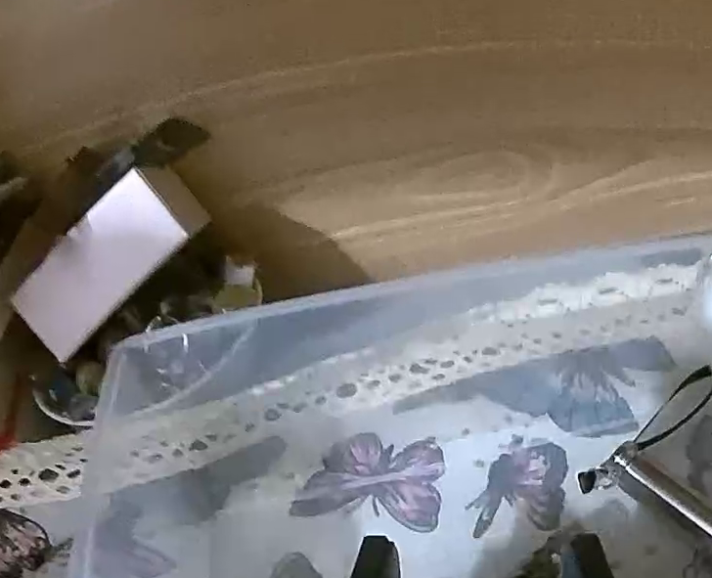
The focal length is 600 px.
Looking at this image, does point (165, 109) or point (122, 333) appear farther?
point (165, 109)

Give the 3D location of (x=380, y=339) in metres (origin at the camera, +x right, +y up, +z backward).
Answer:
(0.010, -0.020, -0.242)

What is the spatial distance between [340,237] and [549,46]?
0.464ft

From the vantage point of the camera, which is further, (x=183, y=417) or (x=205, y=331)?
(x=183, y=417)

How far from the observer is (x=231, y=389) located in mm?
212

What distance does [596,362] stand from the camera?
0.240m

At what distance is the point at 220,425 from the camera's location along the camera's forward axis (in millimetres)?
219

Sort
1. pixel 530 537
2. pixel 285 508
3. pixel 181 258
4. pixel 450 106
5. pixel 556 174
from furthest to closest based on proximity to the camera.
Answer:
1. pixel 556 174
2. pixel 450 106
3. pixel 181 258
4. pixel 285 508
5. pixel 530 537

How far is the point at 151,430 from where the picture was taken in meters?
0.205

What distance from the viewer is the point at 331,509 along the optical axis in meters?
0.205

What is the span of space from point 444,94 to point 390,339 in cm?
12.1

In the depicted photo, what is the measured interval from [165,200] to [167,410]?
75 millimetres

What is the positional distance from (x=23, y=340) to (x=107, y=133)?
9.9 cm

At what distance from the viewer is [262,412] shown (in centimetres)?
23.0

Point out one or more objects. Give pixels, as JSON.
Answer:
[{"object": "clear plastic box", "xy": [210, 338]}]

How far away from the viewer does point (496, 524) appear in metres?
0.188

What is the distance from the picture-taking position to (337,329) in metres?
0.198

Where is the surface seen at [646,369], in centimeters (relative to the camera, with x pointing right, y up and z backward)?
(12.4, -3.2, -23.5)
